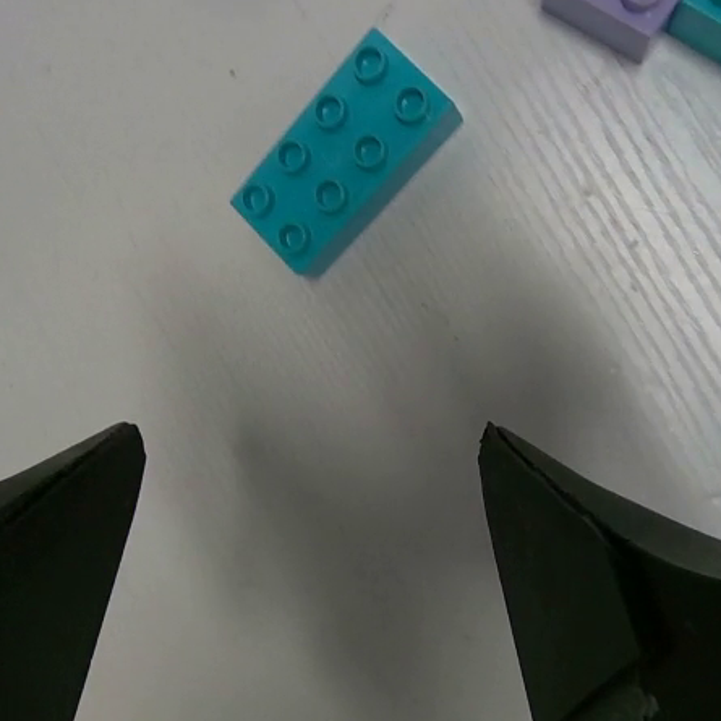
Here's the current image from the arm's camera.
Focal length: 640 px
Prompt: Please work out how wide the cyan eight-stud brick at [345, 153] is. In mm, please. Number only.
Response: 35

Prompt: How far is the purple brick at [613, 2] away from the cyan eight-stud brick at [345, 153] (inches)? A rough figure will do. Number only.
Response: 3

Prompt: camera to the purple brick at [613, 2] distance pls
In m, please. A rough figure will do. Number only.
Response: 0.15

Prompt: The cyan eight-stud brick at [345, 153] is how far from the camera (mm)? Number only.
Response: 175

